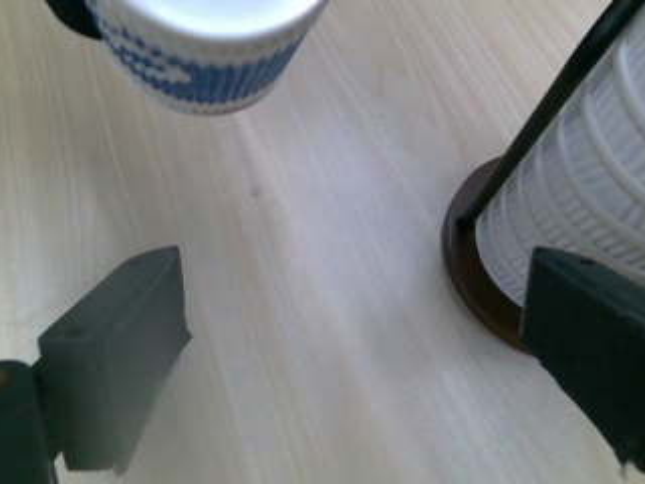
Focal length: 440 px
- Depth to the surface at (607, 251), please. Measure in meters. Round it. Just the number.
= 0.14
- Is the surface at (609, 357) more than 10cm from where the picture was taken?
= no
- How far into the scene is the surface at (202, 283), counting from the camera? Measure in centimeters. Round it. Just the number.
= 21
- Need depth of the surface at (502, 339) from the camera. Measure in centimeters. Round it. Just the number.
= 20
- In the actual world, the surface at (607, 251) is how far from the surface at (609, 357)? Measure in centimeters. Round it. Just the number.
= 8
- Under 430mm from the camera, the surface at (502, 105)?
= yes
